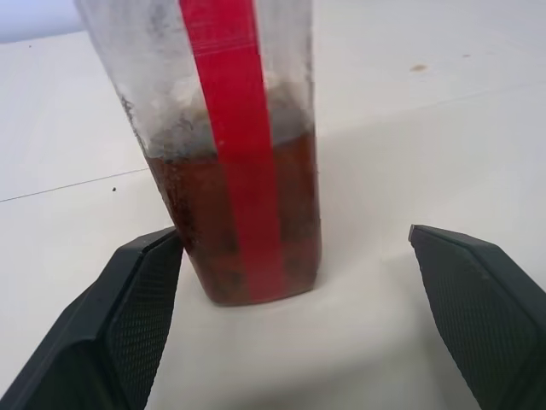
Is the surface at (239, 283) out past 20 cm from the camera?
1) No
2) Yes
1
closest to cam between the surface at (466, 365) and the surface at (300, 210)?
1) the surface at (300, 210)
2) the surface at (466, 365)
2
Please give distance of the surface at (177, 29) from the surface at (466, 365).
1) 20 cm
2) 9 cm
3) 29 cm
4) 14 cm
2
distance from camera to the surface at (177, 29)?
1) 4 cm
2) 24 cm
3) 7 cm
4) 13 cm
3
